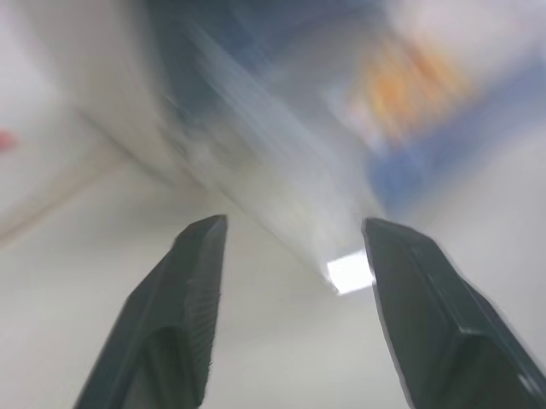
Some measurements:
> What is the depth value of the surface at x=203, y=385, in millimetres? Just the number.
71
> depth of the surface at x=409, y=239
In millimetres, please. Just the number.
75
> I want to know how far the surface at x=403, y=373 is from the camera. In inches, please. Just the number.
2.9
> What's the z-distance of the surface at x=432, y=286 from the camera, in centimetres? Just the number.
6.3
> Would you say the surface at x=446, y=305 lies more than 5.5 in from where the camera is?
No.
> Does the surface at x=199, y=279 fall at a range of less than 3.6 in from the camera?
Yes.
